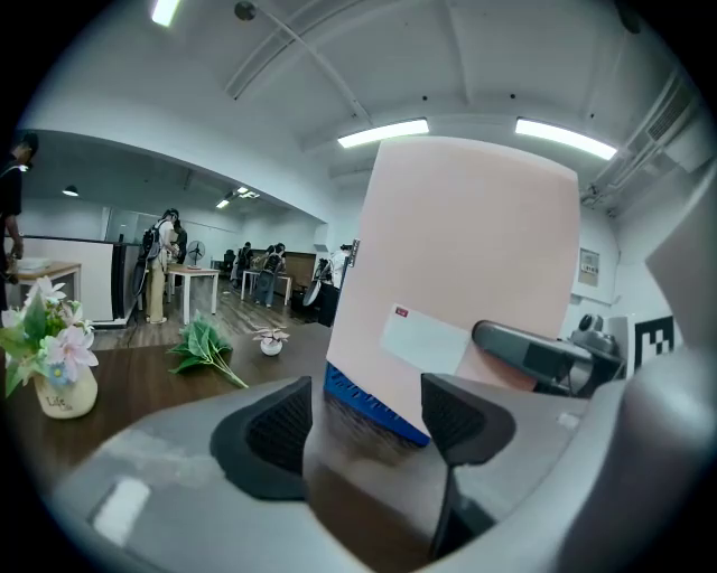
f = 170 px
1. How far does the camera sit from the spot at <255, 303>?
about 3369 mm
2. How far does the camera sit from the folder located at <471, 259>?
about 149 mm
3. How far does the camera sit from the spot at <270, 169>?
about 2129 mm
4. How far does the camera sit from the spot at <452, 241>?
about 162 mm
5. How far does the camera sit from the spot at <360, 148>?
about 2377 mm
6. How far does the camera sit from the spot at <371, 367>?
about 216 mm
